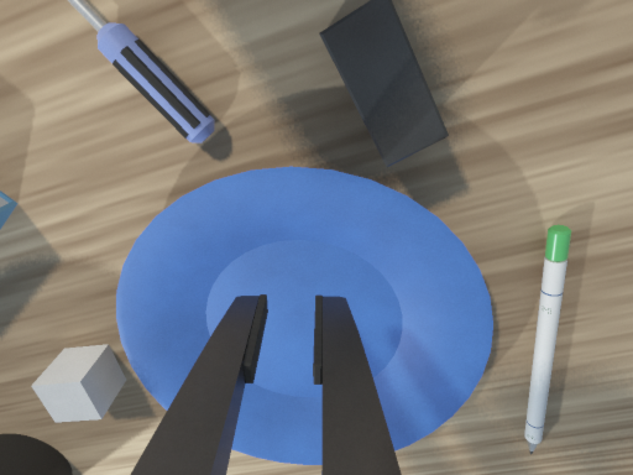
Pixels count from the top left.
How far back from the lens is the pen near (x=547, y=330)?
About 7.3 inches.
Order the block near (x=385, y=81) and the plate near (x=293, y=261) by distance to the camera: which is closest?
The block.
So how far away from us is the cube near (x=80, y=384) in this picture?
About 7.7 inches.
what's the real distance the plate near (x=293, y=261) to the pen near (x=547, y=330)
About 4.8 inches.
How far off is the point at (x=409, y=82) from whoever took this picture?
About 4.7 inches.
